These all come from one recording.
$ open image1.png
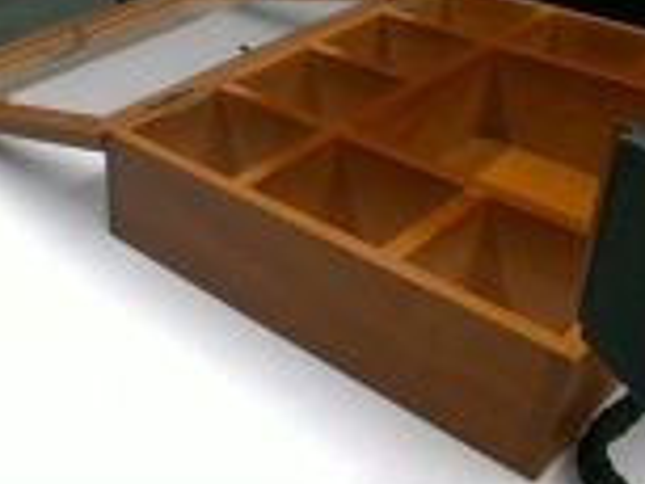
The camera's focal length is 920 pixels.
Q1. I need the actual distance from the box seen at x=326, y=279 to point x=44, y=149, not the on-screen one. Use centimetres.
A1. 19.8 cm.

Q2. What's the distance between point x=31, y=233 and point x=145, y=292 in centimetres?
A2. 6.6 cm.

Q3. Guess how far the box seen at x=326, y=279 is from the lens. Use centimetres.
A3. 31.8 cm.

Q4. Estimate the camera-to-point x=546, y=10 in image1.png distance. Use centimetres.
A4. 49.8 cm.

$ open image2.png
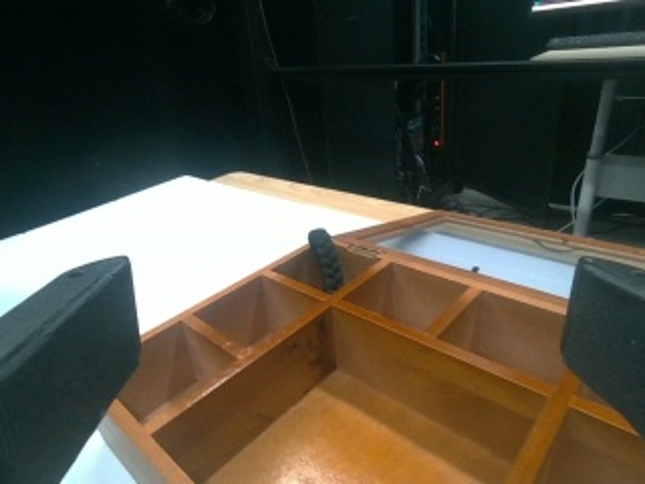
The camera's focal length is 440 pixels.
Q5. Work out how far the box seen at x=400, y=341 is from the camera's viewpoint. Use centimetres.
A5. 23.3 cm.

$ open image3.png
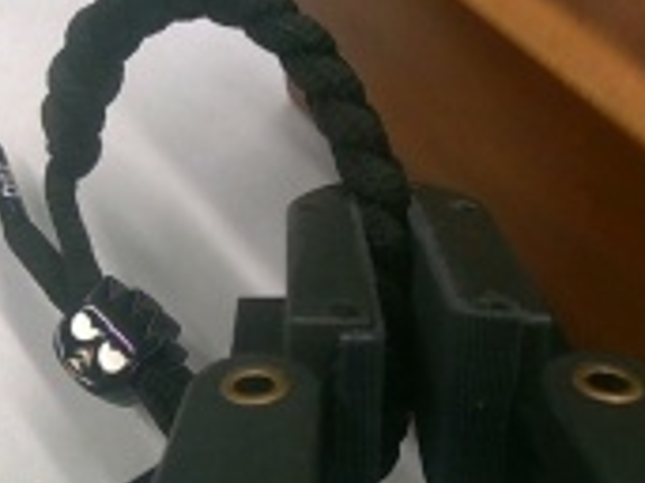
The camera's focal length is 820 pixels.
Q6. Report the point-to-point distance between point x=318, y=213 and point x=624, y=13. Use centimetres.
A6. 9.8 cm.

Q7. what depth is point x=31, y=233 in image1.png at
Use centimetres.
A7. 38.4 cm.

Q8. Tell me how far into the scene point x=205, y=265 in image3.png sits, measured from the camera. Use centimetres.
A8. 13.3 cm.

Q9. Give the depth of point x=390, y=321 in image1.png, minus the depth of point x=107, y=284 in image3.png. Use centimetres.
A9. 21.0 cm.

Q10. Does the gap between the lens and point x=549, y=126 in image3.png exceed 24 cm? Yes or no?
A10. No.

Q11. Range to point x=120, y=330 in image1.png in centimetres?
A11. 33.9 cm.

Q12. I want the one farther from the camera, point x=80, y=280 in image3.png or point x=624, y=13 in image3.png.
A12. Point x=624, y=13 in image3.png.

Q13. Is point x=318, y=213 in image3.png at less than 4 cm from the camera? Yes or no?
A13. No.

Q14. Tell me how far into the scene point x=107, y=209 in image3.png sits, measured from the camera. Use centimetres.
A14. 13.9 cm.

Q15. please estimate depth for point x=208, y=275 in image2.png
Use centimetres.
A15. 41.0 cm.

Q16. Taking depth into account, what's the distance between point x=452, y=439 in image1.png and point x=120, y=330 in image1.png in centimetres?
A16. 12.3 cm.

